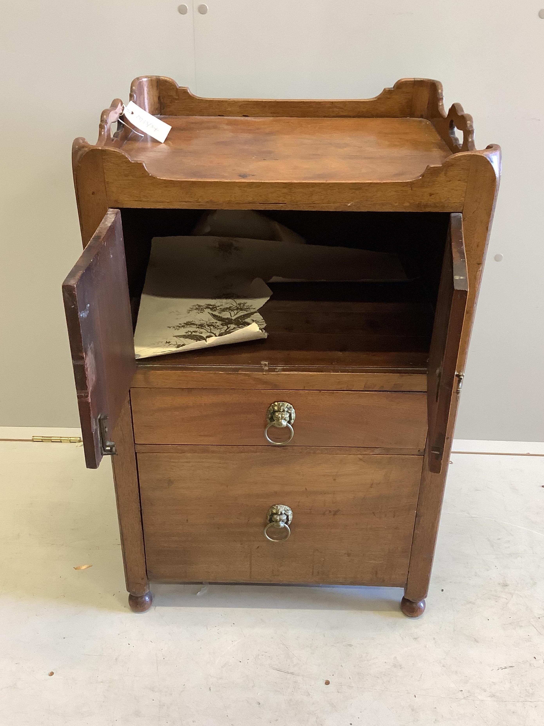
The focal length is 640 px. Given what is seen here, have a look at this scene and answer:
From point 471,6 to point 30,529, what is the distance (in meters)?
1.40

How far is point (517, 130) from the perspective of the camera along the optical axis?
131cm

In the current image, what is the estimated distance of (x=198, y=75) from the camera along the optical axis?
4.21 ft

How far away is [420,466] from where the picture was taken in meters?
1.08

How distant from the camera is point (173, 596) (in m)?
1.27

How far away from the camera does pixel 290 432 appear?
3.44 feet

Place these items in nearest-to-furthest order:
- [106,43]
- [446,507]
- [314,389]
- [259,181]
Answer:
[259,181] → [314,389] → [106,43] → [446,507]

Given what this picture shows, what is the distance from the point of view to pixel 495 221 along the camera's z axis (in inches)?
55.3

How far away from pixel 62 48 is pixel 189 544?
99cm

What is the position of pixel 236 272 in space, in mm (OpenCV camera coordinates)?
(-67, -169, 1200)

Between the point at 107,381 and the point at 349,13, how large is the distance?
88cm

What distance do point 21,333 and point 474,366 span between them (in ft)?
3.67

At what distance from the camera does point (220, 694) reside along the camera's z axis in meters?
1.08

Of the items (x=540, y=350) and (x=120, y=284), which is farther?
(x=540, y=350)

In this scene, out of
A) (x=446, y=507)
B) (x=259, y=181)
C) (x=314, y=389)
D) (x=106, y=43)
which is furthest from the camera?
(x=446, y=507)

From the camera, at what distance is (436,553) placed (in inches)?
53.8

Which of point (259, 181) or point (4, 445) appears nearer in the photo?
point (259, 181)

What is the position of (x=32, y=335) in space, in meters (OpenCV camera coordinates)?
(-0.59, -0.07, 1.57)

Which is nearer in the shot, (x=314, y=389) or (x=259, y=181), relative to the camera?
(x=259, y=181)

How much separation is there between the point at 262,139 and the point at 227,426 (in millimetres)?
486

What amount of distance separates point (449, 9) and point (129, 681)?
136 cm

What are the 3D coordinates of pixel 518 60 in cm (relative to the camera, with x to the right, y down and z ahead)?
(49, -60, 125)

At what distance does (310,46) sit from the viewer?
1.26 meters
